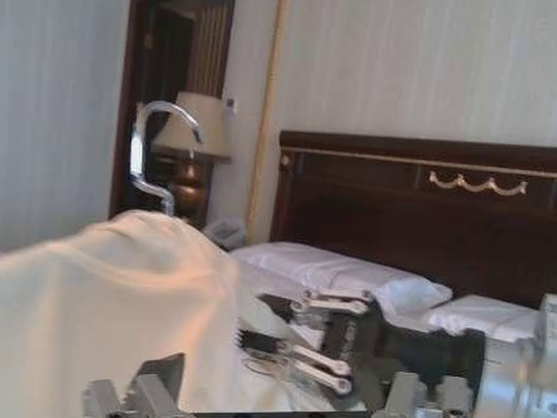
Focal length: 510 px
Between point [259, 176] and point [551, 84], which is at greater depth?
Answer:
Point [259, 176]
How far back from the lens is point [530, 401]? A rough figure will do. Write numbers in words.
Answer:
Thirty-one centimetres
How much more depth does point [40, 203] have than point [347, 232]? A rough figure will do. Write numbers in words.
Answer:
One hundred seventeen centimetres
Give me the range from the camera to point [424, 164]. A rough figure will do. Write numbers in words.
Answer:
Two hundred two centimetres
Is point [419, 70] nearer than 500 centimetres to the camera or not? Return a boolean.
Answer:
True
